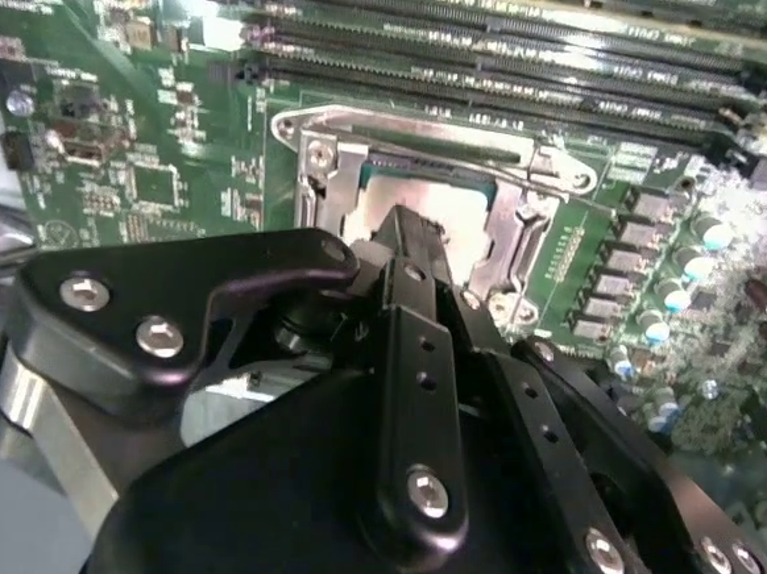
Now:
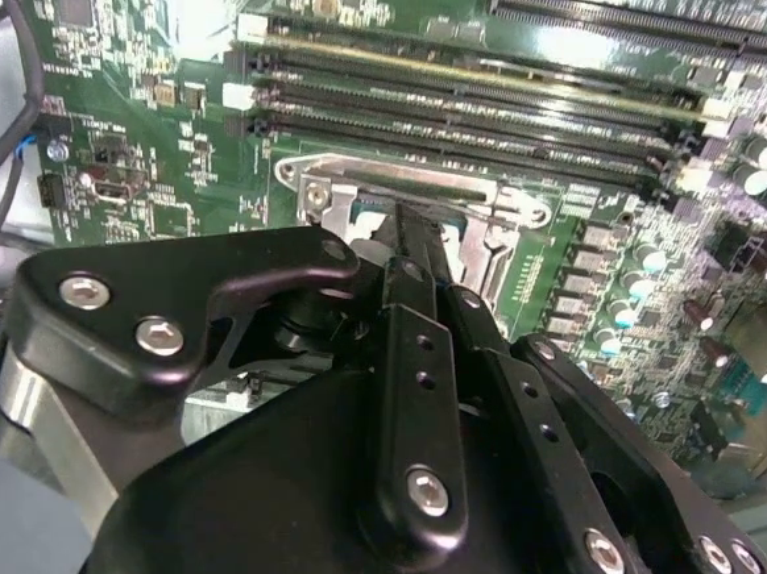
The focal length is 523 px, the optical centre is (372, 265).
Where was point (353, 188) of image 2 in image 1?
[364, 148]
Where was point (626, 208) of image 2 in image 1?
[687, 172]
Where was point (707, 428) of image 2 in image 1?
[760, 422]
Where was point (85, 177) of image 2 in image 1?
[51, 134]
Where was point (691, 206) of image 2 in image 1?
out of view
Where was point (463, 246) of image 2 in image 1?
[491, 217]
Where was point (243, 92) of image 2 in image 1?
[229, 29]
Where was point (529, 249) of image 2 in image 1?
[568, 220]
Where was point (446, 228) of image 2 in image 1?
[472, 195]
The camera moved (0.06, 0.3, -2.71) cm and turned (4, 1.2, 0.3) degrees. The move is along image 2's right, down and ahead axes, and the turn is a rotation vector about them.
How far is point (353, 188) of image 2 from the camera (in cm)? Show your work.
Same point in image 1: (364, 148)
Lens distortion: small
Without the rotation = (364, 148) rotated by (-4, -1.2, -0.3) degrees = (353, 186)
Shift in y = 186 − 188 = -2 px, too small to triangulate
Depth by eye ≈ 18.9 cm
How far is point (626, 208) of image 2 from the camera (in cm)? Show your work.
Same point in image 1: (687, 172)
Lens distortion: small
Without the rotation = (687, 172) rotated by (-4, -1.2, -0.3) degrees = (669, 209)
Shift in x = 669 − 626 = 43 px
Pixels from centre = 669 − 372 = 297 px
Depth = (focal length × move right − pixels from centre × move ahead) ÷ shift = (523 × 0.06 − 297 × (-2.71)) ÷ 43 = (31.38 − (-804.87)) ÷ 43 = 836.25 ÷ 43 = 19.4 cm
